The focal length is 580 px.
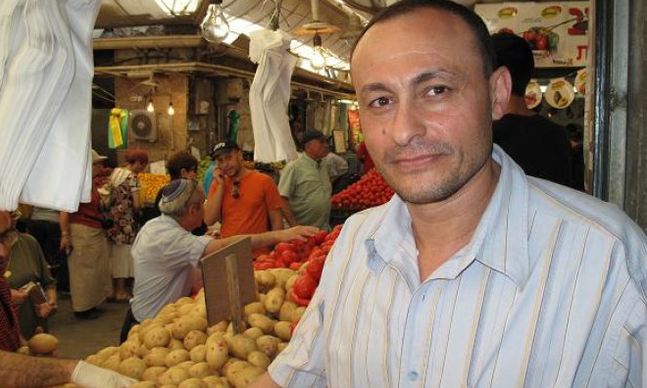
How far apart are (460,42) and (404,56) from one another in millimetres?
147

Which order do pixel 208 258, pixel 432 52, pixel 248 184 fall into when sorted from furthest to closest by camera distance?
pixel 248 184 > pixel 208 258 > pixel 432 52

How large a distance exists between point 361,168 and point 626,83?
13.5 metres

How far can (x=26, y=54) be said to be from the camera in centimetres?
159

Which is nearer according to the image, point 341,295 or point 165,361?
point 341,295

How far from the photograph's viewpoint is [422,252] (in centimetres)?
156

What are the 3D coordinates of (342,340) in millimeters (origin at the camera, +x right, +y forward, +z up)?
(52, 1558, -392)

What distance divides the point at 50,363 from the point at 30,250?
2.28 metres

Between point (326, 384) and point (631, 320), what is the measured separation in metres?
0.89

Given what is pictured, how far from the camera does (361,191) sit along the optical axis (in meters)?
8.38

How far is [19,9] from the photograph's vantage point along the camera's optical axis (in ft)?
5.34

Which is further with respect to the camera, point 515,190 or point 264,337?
point 264,337

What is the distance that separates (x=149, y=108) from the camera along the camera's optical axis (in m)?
10.7

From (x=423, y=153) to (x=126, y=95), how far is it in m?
10.8

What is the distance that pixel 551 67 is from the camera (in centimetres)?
691

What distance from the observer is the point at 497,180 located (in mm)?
1535

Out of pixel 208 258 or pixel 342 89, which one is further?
pixel 342 89

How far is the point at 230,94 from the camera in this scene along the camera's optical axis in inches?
468

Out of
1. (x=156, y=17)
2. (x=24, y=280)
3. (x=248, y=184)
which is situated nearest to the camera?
(x=24, y=280)

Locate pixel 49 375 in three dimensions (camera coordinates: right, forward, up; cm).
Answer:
(-121, 263, -81)

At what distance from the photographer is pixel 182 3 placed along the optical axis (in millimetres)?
9138

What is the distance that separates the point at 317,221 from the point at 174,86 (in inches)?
209

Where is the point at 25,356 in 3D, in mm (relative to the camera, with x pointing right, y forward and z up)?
(-1280, 2558, -698)
